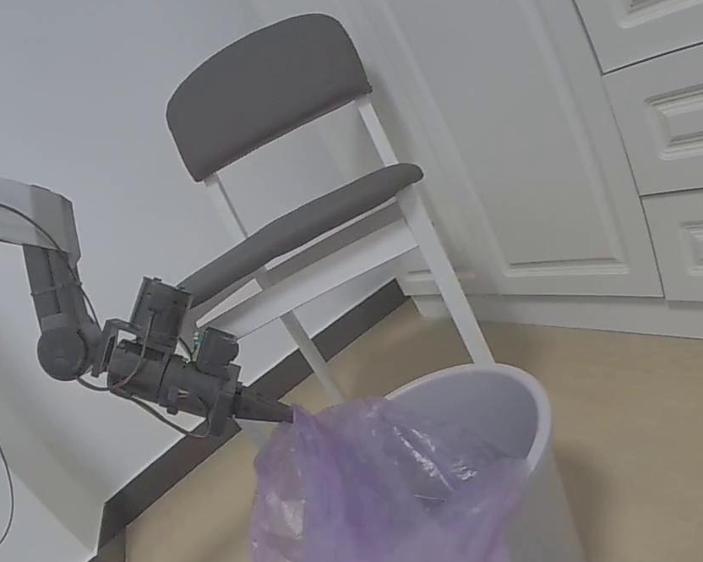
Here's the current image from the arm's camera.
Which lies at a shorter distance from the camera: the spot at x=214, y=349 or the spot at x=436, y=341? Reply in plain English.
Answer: The spot at x=214, y=349, I think.
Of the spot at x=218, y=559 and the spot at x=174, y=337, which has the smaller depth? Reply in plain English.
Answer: The spot at x=174, y=337, it seems.
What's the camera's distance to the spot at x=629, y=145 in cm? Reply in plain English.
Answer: Roughly 53.8 cm from the viewpoint.
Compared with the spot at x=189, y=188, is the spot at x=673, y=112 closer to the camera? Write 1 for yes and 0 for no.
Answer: 1
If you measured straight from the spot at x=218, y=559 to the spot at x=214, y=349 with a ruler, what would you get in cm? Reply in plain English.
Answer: Just about 53.8 cm.
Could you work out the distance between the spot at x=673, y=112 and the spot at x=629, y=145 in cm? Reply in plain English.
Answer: ~8.5 cm
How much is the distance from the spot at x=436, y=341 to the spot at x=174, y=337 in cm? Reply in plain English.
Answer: roughly 76.9 cm
